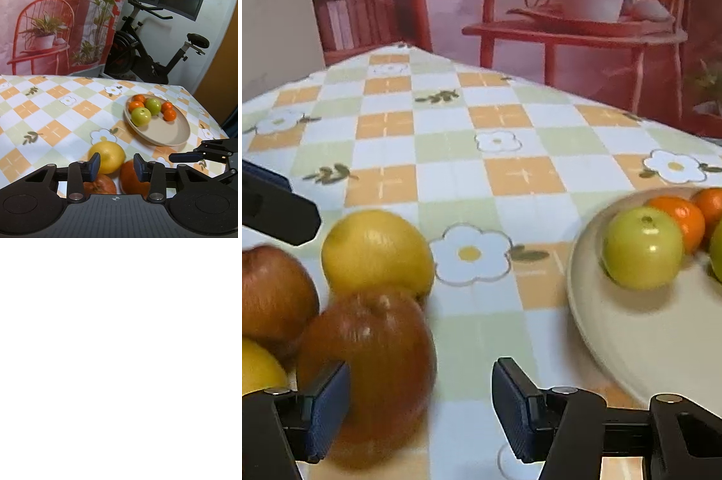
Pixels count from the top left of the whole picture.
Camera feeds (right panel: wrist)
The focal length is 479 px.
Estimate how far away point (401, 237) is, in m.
0.236
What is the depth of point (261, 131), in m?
0.468
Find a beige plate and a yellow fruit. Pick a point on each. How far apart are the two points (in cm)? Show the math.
Beige plate: at (699, 359), depth ≈ 20.8 cm
Yellow fruit: at (377, 254), depth ≈ 22.8 cm
Difference across the image ≈ 17.0 cm
Depth difference = 22.8 - 20.8 = 2.0 cm
Total distance = √(difference across the image² + depth difference²) = √(17.0² + 2.0²) = 17.1 cm
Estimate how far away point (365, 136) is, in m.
0.430
